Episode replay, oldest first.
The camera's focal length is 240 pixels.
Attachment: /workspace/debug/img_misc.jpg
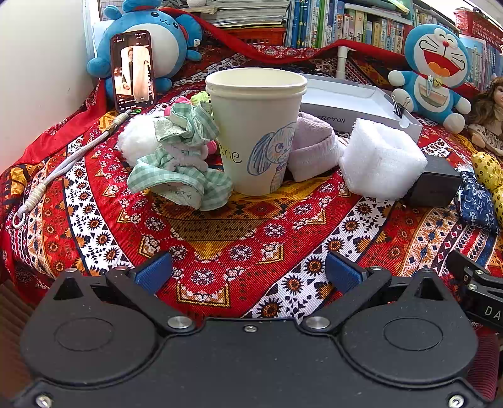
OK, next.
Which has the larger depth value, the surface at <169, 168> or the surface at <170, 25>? surface at <170, 25>
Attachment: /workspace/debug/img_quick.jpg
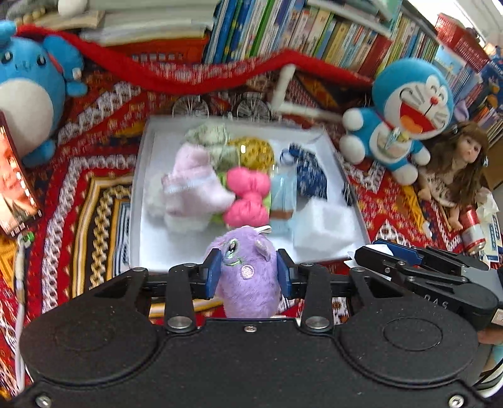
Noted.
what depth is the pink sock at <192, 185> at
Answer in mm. 206
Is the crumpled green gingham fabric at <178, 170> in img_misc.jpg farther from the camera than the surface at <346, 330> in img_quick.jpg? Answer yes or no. Yes
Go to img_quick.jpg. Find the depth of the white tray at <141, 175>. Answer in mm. 274
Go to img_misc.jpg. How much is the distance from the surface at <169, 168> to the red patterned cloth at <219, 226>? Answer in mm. 57
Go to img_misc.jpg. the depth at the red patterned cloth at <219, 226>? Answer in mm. 175
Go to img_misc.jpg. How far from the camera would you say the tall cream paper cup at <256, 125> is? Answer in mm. 156
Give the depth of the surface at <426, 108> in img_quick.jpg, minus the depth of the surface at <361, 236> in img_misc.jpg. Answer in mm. 122
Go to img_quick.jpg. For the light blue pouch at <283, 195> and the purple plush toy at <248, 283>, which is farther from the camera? light blue pouch
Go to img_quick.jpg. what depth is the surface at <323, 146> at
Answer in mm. 393
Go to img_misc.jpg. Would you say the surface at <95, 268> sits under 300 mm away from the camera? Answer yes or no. Yes
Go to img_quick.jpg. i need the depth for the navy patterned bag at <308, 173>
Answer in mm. 312
